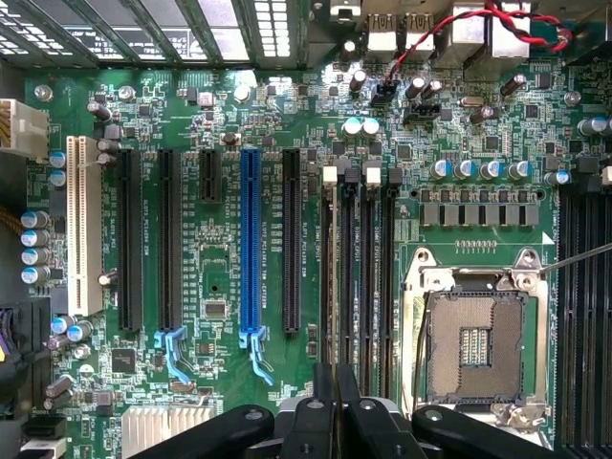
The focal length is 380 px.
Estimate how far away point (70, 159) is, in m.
0.177
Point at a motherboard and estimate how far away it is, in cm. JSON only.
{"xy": [250, 227], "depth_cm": 18.8}
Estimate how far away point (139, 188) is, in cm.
19.2
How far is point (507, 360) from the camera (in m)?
0.197
